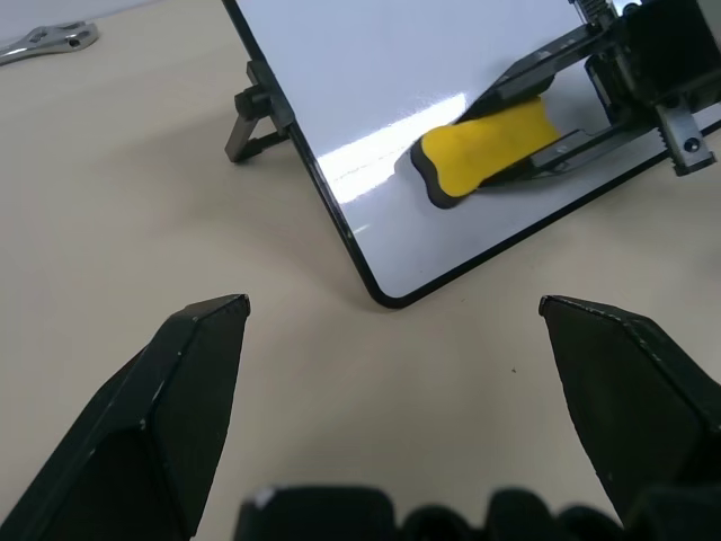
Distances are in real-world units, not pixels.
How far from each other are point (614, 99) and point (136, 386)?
0.228 meters

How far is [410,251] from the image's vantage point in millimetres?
215

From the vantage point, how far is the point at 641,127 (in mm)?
197

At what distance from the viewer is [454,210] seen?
0.223 m

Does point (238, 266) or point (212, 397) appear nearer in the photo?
point (212, 397)

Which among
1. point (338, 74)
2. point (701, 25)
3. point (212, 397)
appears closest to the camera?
point (212, 397)

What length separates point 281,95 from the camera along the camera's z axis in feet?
0.654

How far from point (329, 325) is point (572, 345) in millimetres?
128

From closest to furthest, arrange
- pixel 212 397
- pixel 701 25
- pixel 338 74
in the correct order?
pixel 212 397 < pixel 701 25 < pixel 338 74

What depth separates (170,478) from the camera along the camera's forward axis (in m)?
0.063

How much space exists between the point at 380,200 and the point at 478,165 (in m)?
0.048

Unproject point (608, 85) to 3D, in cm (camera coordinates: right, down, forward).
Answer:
(11.6, -8.7, 20.5)

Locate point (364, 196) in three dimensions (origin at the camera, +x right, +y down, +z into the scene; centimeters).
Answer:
(0.2, -3.6, 21.0)

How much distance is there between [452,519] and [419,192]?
0.179 meters

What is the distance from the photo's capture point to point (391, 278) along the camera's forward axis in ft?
0.693

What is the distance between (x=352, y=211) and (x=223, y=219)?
0.266ft

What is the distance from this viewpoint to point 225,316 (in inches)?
3.40

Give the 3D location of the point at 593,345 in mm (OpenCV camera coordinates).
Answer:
(44, 14, 83)

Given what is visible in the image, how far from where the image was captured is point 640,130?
19.8 cm

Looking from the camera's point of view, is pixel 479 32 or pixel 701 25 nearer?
pixel 701 25

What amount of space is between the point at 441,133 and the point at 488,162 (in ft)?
0.085

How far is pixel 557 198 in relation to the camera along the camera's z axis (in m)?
0.242

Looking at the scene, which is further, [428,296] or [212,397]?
[428,296]
